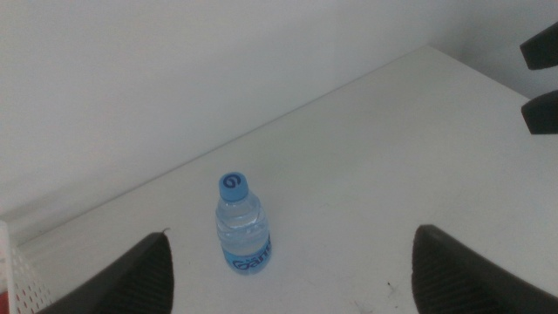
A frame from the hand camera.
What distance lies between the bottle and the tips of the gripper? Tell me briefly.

Looks like 33.9 cm.

